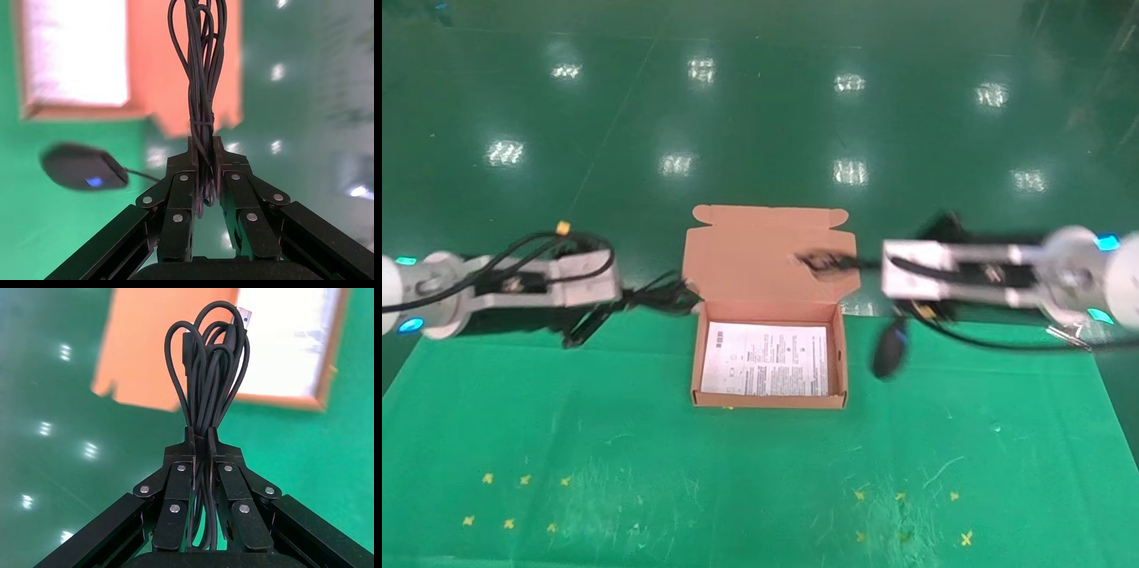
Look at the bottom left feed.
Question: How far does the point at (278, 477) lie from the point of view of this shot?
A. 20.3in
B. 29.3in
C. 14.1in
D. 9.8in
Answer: C

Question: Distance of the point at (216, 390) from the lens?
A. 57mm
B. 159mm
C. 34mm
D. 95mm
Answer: B

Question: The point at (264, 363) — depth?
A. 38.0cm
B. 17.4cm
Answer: A

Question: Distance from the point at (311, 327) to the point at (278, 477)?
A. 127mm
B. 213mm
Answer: B

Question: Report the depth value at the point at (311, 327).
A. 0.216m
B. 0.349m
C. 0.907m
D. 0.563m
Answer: B

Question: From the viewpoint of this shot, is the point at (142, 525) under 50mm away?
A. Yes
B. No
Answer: B

